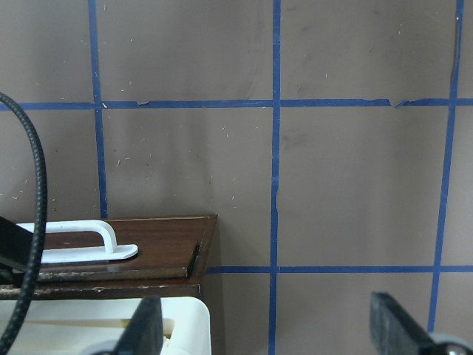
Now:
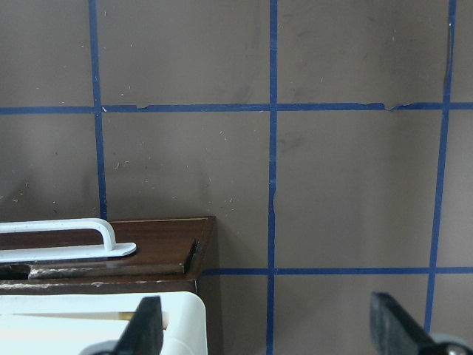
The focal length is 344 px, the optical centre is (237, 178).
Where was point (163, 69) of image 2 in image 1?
[164, 65]
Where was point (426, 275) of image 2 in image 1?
[431, 274]
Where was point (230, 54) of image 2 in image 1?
[233, 49]
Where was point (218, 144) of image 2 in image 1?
[220, 141]
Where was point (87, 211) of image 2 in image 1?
[87, 209]
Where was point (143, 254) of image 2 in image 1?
[145, 257]
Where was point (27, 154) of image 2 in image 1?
[27, 151]
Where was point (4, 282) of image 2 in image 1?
[2, 287]
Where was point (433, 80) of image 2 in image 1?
[440, 76]
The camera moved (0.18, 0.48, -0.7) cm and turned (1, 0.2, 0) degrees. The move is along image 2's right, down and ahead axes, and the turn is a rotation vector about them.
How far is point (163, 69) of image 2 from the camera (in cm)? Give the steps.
Match in image 1: (164, 65)
Lens distortion: small
Corrected for the turn = (164, 65) rotated by (-1, -0.2, 0) degrees = (163, 72)
Shift in y = 72 − 69 = 3 px, too small to triangulate
Depth by eye ≈ 46.9 cm
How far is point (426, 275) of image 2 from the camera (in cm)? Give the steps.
Match in image 1: (431, 274)
Lens distortion: small
Corrected for the turn = (431, 274) rotated by (-1, -0.2, 0) degrees = (430, 280)
Shift in y = 280 − 275 = 5 px, too small to triangulate
Depth by eye ≈ 50.8 cm
